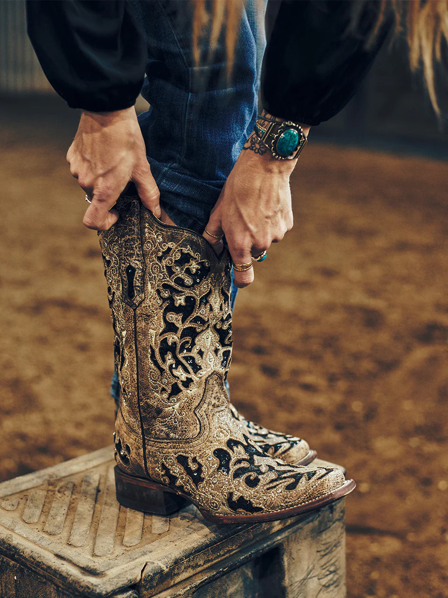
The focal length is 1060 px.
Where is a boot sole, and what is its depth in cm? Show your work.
Location: (175, 501)
Endpoints: (117, 495), (354, 488)
Size in pixels = √((354 - 117)² + (495 - 488)²) = 237 px
Physical size ≈ 28.2 cm
Distance = focal length × physical size / size in pixels = 1060 × 28.2 / 237 = 126.1 cm
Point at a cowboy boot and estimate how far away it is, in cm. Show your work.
Location: (188, 384)
Endpoints: (121, 197), (238, 520)
Size in pixels = √((238 - 121)² + (520 - 197)²) = 344 px
Physical size ≈ 38.7 cm
Distance = focal length × physical size / size in pixels = 1060 × 38.7 / 344 = 119.2 cm
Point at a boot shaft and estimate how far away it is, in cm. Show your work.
Location: (165, 321)
Endpoints: (136, 197), (176, 439)
Size in pixels = √((176 - 136)² + (439 - 197)²) = 245 px
Physical size ≈ 27.5 cm
Distance = focal length × physical size / size in pixels = 1060 × 27.5 / 245 = 119.0 cm
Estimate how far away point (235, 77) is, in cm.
113.4
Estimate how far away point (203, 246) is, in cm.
117.3
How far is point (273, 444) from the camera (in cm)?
134.3
